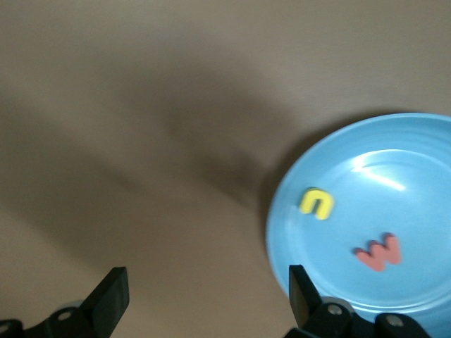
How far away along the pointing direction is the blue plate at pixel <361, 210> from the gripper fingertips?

67 mm

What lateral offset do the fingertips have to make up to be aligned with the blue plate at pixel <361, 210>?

125 mm right

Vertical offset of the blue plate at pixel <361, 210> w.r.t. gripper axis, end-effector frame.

17 mm up

